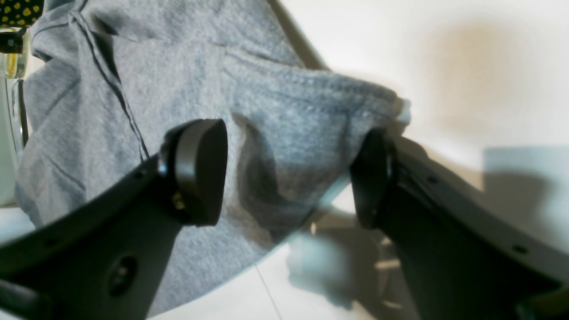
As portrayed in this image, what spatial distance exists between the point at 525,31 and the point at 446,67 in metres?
0.023

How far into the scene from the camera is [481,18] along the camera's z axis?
0.084m

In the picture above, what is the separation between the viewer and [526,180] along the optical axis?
8.3cm

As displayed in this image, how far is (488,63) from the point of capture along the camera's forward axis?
8.5 centimetres

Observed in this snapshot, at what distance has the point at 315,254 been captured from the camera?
13.3 cm

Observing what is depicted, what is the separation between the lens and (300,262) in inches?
5.42

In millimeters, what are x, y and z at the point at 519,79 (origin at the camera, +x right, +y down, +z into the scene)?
(79, -27, 81)

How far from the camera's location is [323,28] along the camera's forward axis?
0.116 metres

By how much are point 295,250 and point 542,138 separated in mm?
112

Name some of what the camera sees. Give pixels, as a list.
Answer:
- t-shirt (178, 80)

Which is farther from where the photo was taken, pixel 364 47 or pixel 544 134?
pixel 364 47

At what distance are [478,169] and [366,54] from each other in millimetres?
64

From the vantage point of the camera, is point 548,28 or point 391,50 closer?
point 548,28

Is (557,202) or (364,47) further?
(364,47)

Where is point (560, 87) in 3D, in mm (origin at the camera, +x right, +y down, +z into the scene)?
(87, -23, 75)

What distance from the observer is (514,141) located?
8.4 centimetres

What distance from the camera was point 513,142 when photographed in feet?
0.275

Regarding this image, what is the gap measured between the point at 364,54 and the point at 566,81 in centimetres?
6.7
